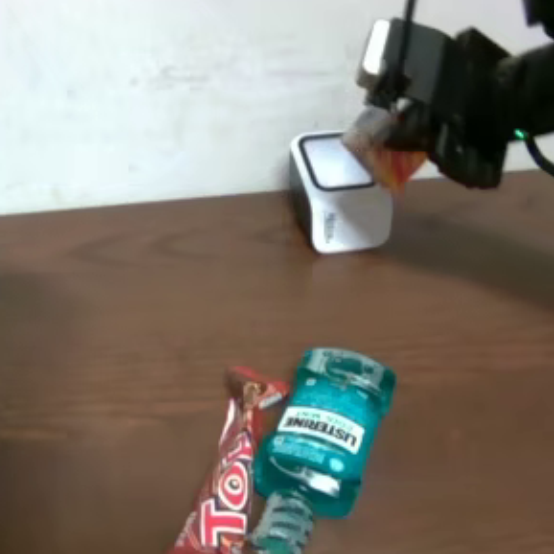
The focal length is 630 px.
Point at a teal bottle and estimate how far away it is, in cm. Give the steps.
Pixel: (317, 447)
Endpoints: (267, 439), (363, 473)
Size in pixels = sqrt((363 - 267)^2 + (473 - 439)^2) = 102 px
True size ≈ 6.7 cm
Distance = focal length * true size / size in pixels = 630 * 6.7 / 102 = 41.4 cm
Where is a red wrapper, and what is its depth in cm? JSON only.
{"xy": [206, 545], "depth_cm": 37.7}
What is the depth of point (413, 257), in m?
0.655
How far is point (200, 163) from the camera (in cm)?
72.3
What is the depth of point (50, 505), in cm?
41.9
